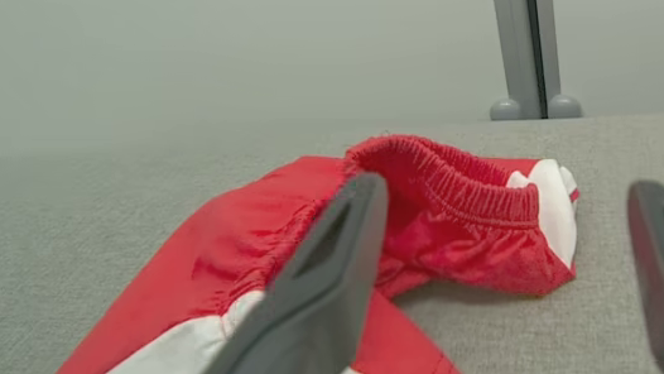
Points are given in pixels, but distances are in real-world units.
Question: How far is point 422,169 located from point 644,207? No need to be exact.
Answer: around 6 in

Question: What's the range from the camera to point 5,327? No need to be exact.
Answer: around 14 in

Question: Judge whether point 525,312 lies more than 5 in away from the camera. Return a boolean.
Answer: true

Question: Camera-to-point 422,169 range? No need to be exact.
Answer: around 10 in

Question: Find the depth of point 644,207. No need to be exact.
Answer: around 4 in

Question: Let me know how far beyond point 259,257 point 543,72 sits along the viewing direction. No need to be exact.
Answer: around 17 in

